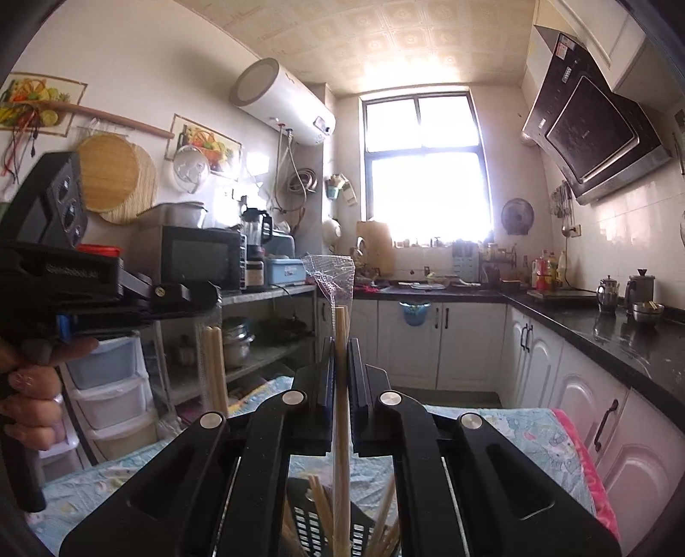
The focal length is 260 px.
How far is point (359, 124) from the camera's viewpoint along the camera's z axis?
87.94 inches

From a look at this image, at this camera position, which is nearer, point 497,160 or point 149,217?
point 149,217

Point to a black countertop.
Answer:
(599, 326)

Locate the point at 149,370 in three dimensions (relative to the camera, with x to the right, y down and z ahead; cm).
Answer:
(-82.6, 38.5, 86.7)

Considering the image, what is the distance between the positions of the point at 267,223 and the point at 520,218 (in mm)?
1857

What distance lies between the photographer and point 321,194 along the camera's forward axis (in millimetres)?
2044

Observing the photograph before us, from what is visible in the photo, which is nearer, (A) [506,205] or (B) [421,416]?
(B) [421,416]

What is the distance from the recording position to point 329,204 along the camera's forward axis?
217.7 cm

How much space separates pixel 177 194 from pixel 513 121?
2658mm

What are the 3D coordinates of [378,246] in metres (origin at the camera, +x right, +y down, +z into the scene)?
(0.317, -0.292, 2.160)

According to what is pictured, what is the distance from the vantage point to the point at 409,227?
2174 mm

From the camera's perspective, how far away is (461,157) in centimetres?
196.7

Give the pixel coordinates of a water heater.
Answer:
(282, 103)

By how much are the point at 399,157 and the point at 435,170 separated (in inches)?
13.93

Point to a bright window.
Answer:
(424, 171)

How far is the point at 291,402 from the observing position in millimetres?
76

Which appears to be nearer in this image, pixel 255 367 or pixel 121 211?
pixel 121 211

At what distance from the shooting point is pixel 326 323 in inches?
70.67

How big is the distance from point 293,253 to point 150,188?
1078 millimetres

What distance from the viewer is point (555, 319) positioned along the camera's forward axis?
2.079 feet
